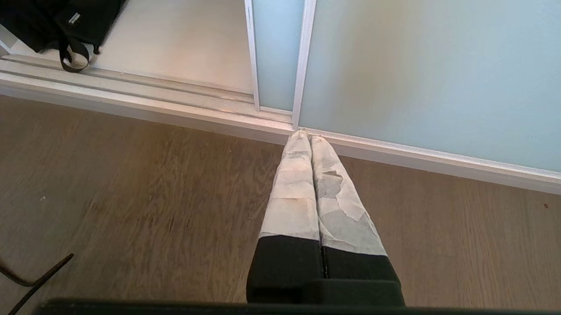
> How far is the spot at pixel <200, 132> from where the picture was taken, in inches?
Roughly 32.4 in from the viewpoint.
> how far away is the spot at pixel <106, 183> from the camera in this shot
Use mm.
I'd say 744 mm.
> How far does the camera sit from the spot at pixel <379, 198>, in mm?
That's 767 mm.
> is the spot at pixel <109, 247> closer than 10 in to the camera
no
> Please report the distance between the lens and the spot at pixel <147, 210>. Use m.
Its depth is about 0.719 m.
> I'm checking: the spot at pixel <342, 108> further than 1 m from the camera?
no
